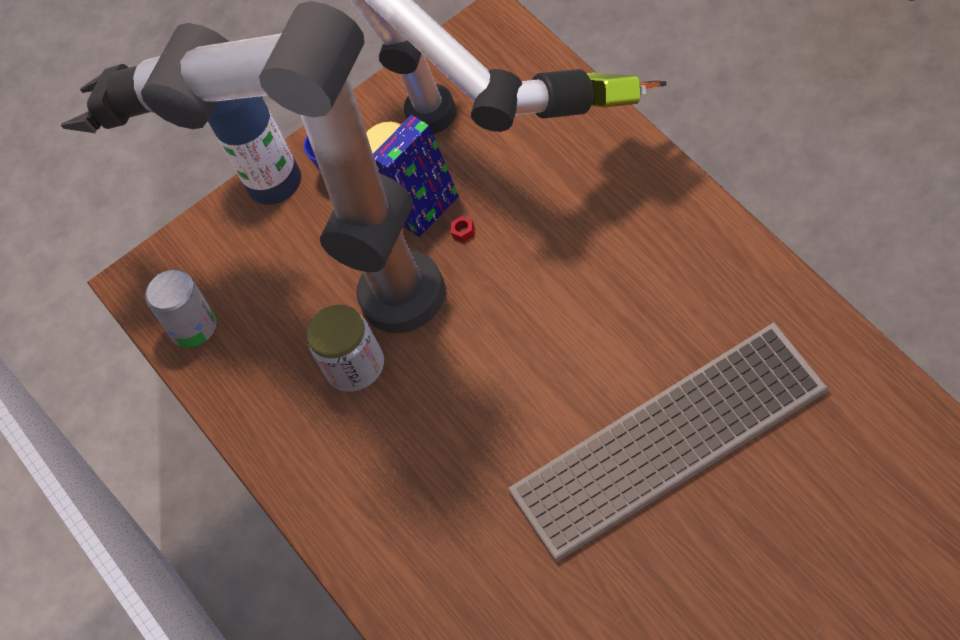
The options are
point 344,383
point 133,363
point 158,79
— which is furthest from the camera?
point 133,363

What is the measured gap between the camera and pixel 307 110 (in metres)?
2.61

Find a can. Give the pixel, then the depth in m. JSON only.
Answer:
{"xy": [180, 308], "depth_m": 3.043}

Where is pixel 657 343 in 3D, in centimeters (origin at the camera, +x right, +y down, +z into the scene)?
(24.8, 3.3, 294.4)

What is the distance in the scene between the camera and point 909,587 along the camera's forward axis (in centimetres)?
266.5

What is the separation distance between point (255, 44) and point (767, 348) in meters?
0.81

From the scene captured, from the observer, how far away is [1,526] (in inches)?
157.15

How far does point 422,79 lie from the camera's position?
3.15 meters

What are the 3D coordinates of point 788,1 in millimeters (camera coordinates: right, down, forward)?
(618, -638, 4213)

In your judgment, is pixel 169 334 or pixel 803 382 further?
pixel 169 334

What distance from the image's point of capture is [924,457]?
2.75 metres

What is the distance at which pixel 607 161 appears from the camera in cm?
313.1

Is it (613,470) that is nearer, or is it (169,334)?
(613,470)

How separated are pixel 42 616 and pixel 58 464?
4.271 ft

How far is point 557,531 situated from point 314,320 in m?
0.47

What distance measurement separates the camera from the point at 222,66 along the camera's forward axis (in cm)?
270.2

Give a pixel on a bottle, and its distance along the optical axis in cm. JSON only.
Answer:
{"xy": [256, 149], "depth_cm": 312.7}

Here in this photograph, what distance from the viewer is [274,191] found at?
3213mm

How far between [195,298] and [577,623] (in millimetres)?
759
